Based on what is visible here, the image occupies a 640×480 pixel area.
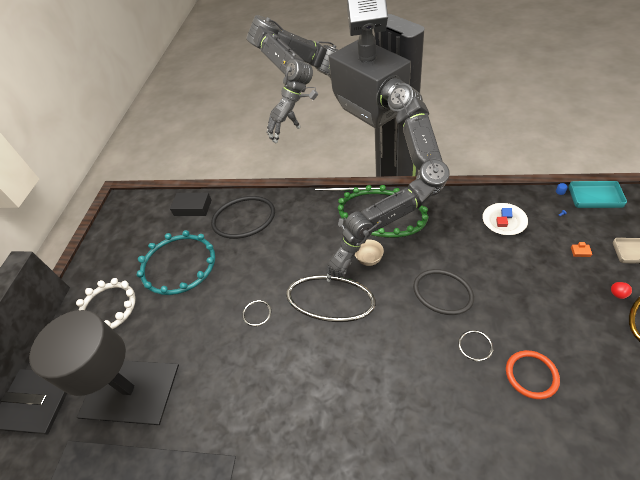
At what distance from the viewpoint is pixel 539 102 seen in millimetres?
3132

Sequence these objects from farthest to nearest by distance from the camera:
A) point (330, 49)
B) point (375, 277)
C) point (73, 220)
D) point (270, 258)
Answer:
point (73, 220)
point (330, 49)
point (270, 258)
point (375, 277)

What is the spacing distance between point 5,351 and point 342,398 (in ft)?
3.405

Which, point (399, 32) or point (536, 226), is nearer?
point (536, 226)

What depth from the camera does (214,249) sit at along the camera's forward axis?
1622 mm

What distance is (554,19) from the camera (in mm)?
3832

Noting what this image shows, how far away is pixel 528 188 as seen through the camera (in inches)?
63.94

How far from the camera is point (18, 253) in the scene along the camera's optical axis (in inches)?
56.00

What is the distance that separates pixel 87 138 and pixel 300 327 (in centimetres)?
272.7

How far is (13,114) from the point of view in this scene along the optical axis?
2610mm

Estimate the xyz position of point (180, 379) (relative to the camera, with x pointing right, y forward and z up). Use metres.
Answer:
(-0.424, 1.312, -0.424)

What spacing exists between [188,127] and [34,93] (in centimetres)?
104.5

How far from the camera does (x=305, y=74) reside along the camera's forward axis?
1.355 m

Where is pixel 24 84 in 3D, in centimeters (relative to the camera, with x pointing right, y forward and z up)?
(-183.7, 268.6, 96.6)

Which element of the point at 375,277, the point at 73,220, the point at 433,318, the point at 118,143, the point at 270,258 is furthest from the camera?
the point at 118,143

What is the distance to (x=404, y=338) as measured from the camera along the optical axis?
1.308 metres

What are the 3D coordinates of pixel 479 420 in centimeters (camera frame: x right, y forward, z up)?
(42.0, 113.9, -47.6)

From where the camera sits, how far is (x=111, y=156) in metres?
3.348

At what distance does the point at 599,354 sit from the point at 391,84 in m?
1.046

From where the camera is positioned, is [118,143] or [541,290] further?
[118,143]

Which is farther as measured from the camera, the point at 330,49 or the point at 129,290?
the point at 330,49

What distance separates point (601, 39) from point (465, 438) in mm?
3780

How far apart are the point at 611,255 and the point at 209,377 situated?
1334 millimetres
